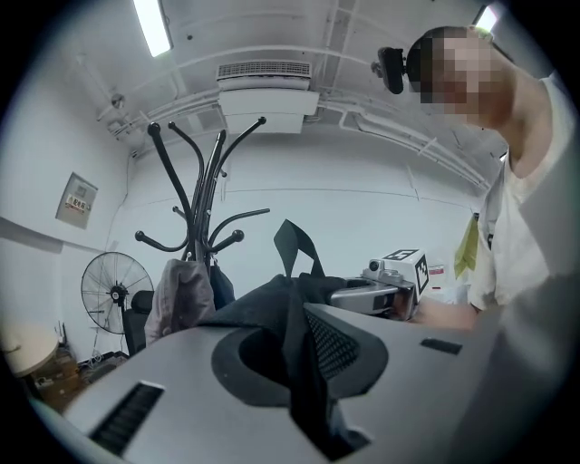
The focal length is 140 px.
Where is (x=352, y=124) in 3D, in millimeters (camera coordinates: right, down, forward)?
(756, -1349, 1341)

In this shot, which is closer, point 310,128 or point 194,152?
point 194,152

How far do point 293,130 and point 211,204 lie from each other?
5.444 feet

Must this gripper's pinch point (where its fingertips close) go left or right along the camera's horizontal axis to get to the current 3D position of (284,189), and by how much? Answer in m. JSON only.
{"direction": "left", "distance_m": 0.089}

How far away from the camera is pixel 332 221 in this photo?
1.354m

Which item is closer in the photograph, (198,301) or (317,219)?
(198,301)

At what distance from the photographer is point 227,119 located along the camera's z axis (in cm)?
115.0

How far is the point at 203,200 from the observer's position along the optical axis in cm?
27.6

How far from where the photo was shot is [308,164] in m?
1.499

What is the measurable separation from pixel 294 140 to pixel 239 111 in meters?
0.749

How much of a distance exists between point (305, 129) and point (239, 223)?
1.588 m

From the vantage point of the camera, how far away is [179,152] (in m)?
1.416

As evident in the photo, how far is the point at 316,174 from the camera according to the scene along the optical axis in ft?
4.840

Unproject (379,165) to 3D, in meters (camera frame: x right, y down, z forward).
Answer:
(1.245, -0.971, 1.634)

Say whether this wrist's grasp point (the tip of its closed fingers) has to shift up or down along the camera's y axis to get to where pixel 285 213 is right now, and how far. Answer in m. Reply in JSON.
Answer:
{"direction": "up", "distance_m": 0.251}

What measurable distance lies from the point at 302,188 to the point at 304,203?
0.173 metres

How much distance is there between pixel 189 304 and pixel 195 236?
13.2cm

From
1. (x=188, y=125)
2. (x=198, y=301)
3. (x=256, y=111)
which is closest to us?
(x=198, y=301)

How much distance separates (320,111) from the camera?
1252 mm

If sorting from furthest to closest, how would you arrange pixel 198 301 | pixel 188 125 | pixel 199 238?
pixel 188 125 > pixel 199 238 > pixel 198 301

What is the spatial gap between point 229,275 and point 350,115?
234.7cm

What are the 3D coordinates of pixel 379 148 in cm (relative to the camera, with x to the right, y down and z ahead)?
(137.7, -134.6, 173.0)

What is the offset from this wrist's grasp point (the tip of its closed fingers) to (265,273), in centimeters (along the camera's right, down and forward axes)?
(-24.8, 30.5, 107.5)

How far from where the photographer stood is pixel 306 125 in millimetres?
1627

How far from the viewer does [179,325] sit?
14.9cm

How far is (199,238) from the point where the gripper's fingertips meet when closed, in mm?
244
